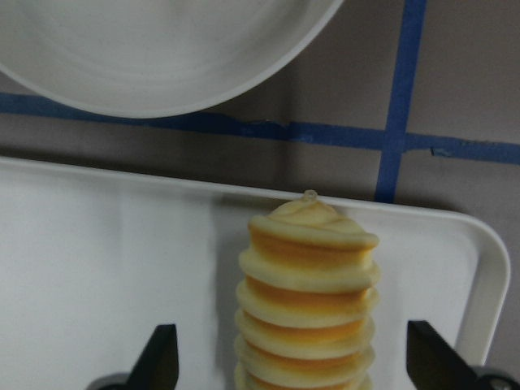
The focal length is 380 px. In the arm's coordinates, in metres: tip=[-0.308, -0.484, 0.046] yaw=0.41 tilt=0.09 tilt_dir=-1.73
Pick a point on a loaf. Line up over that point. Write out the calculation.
Loaf: pixel (309, 292)
Where the gripper would land: (290, 333)
Gap right in the image: about 0.008 m
Gap up in the image: about 0.019 m
Image right, in the arm's axes = (cos(yaw), sin(yaw)) = (cos(0.41), sin(0.41)) = (0.917, 0.399)
Image up, in the arm's axes = (-sin(yaw), cos(yaw)) = (-0.399, 0.917)
Move = gap right * image right + gap up * image up = 0.008 * (0.917, 0.399) + 0.019 * (-0.399, 0.917) = (0.000, 0.021) m
Target = tip + move = (-0.308, -0.484) + (0.000, 0.021) = (-0.308, -0.463) m
Distance to move = sqrt(0.000^2 + 0.021^2) = 0.021 m
Lined up before the move (within 0.02 m)? 0.021 >= 0.02, so no
